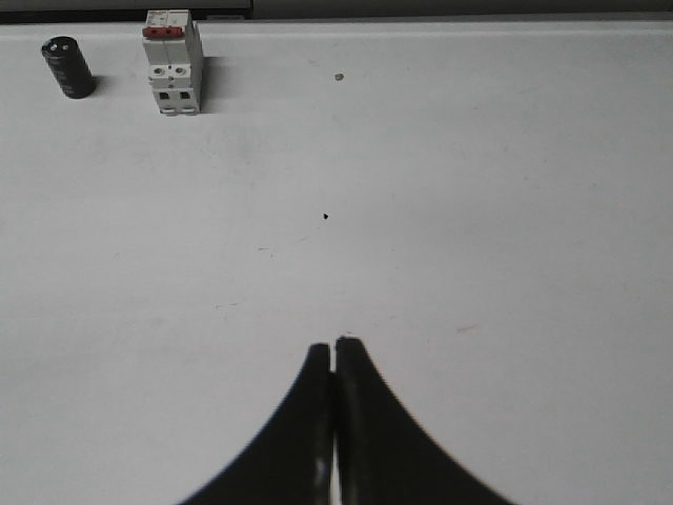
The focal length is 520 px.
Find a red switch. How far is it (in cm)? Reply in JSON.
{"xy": [174, 60], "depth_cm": 44.0}
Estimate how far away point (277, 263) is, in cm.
39.0
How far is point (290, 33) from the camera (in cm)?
53.7
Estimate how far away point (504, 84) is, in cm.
50.4
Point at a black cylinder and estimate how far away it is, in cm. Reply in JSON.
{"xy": [67, 67], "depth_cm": 45.0}
